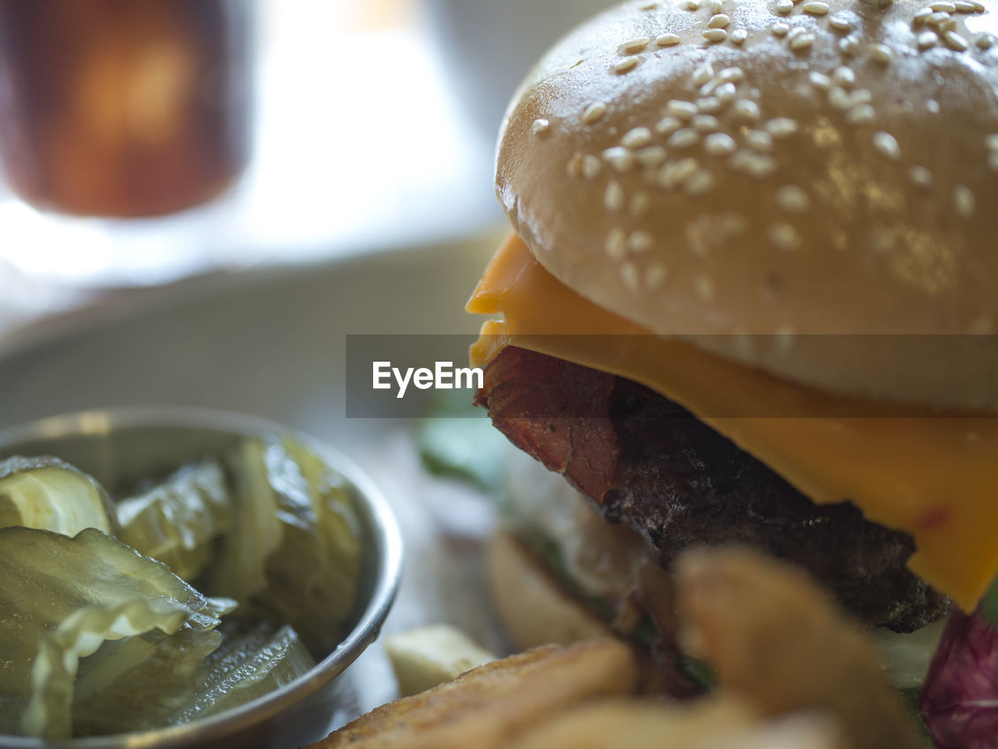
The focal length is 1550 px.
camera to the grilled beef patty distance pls about 21.8 cm
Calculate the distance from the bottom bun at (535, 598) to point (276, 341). about 9.8 cm
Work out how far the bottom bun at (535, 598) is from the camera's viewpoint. about 25.3 cm
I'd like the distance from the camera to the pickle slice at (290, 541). about 23.7 cm
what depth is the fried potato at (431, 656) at about 23.9 cm
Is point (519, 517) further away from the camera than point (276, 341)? nope
